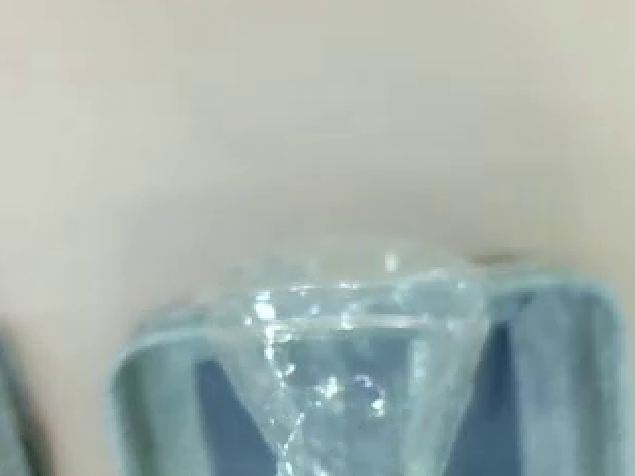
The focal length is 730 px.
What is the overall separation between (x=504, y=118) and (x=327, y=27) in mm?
125

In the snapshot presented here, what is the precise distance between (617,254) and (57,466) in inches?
15.67

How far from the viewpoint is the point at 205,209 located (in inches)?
17.80

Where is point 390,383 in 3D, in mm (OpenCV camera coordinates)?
(12, 24, 120)

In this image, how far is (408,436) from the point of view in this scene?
0.12 meters

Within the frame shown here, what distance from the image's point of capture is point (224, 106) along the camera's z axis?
451 millimetres

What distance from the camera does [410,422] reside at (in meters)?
0.12

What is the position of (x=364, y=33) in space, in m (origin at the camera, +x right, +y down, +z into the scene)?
(0.029, -0.129, 0.455)

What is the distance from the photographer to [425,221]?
0.46m

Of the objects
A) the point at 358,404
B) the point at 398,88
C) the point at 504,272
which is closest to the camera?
the point at 358,404

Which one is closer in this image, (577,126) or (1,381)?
(1,381)

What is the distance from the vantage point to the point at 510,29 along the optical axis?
46.1cm

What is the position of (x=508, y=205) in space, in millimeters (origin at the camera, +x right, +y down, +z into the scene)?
(121, -22, 464)

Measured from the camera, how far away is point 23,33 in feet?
1.45

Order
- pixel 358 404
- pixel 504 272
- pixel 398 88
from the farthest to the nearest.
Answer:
pixel 398 88 > pixel 504 272 > pixel 358 404

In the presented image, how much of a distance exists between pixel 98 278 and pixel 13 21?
0.586ft

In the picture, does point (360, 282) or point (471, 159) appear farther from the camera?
point (471, 159)

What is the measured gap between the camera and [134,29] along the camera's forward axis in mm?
446

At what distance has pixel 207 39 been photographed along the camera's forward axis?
0.45 metres

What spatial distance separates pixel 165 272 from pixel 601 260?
0.928ft

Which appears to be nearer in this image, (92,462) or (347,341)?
(347,341)

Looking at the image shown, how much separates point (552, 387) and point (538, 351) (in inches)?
1.04

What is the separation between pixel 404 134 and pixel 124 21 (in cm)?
19.0
